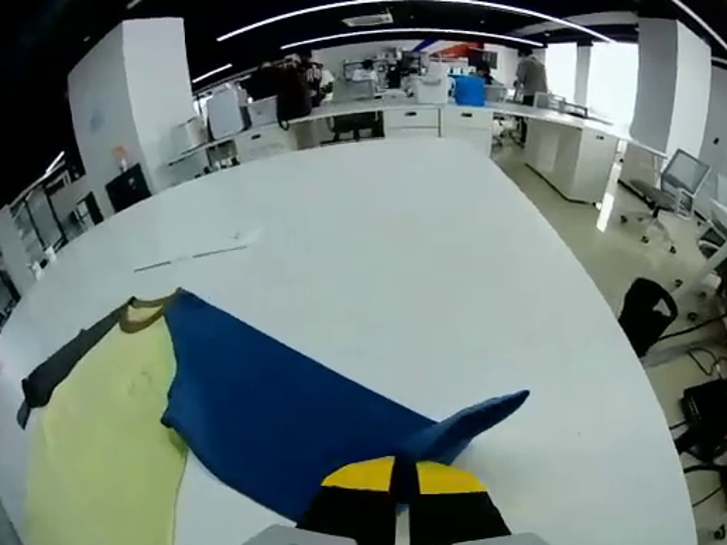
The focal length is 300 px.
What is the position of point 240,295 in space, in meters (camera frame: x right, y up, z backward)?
(-0.151, -0.024, -0.345)

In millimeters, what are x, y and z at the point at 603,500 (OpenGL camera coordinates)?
(163, -151, -108)

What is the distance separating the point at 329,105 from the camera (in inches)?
106.02

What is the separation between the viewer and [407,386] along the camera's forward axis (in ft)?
0.719

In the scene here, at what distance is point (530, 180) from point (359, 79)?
7.369ft

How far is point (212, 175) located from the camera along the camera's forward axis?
3.035ft

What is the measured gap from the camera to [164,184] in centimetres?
229.9

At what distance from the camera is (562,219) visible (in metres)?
1.958

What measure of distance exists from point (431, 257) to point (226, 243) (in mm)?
333

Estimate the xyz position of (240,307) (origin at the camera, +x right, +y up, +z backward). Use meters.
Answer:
(-0.144, -0.036, -0.327)

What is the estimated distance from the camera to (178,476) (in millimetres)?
170

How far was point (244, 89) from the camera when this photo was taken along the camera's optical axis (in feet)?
6.675

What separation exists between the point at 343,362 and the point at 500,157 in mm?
3782

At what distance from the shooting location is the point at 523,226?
0.388 m

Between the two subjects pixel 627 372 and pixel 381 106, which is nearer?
pixel 627 372

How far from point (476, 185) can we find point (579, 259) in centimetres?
156.6

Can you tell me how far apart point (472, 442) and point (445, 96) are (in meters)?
2.386

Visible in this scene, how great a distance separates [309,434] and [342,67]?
5.989 metres

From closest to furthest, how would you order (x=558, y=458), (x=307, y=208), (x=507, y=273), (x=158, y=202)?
(x=558, y=458), (x=507, y=273), (x=307, y=208), (x=158, y=202)

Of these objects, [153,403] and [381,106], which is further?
[381,106]

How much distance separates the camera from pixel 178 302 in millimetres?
345

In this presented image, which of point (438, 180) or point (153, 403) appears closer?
point (153, 403)

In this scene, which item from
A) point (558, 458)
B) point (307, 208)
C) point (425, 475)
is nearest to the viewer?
point (425, 475)
